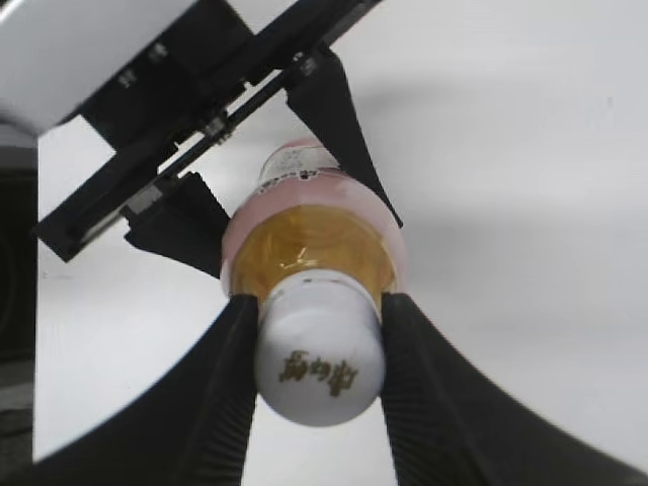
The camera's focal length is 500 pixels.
Seen from the camera, the white cap at pixel column 319, row 349 lies at a depth of 4.1 inches.
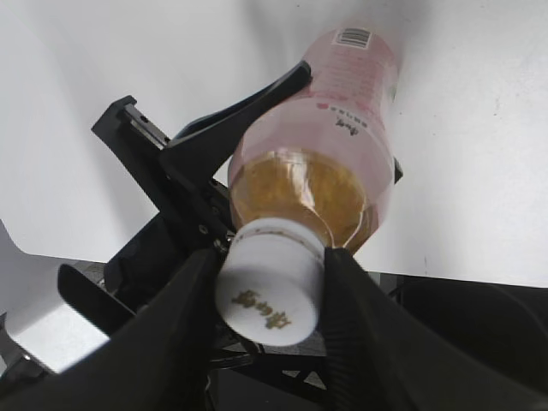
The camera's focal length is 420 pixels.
Seen from the camera, the cap at pixel column 270, row 292 lies at a depth of 4.1 inches.
